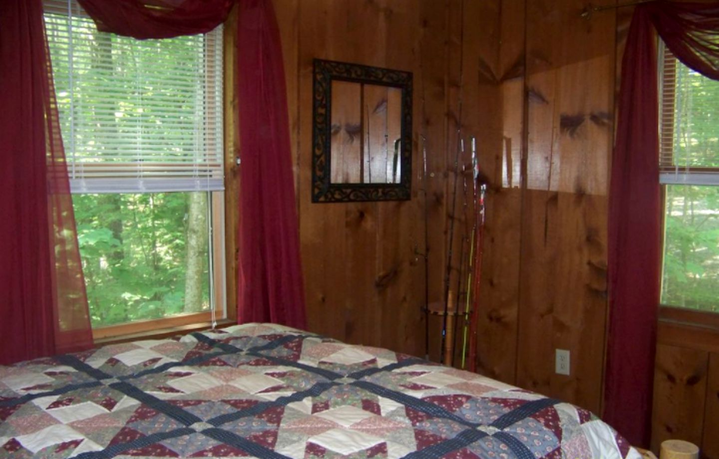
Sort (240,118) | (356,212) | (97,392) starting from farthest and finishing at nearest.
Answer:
(356,212) → (240,118) → (97,392)

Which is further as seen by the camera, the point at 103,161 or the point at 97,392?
the point at 103,161

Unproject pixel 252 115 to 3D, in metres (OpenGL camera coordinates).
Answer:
(-0.42, 0.45, -2.70)

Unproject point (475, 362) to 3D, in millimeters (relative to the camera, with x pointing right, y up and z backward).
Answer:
(607, -698, -3570)

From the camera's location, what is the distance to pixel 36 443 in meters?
1.37

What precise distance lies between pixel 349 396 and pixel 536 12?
236 cm

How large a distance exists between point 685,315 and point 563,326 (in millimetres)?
541

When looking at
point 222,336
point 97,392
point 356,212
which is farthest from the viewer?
point 356,212

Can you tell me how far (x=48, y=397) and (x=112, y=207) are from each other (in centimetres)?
110

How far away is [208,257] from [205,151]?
45 centimetres

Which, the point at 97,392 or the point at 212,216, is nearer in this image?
the point at 97,392

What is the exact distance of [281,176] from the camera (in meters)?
2.79

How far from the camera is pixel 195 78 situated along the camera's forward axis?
273 centimetres

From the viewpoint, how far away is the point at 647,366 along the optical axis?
293 centimetres

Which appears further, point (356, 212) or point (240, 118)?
point (356, 212)

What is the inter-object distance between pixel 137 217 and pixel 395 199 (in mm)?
1301

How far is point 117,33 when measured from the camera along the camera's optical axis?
2.40 metres

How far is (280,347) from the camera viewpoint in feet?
6.91

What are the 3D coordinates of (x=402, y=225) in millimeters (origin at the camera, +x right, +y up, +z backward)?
(221, 19, -3488)

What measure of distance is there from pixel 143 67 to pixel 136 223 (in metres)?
0.60

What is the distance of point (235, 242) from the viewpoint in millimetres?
2859

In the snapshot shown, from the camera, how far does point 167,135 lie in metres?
2.66

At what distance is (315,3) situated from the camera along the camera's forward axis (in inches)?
120
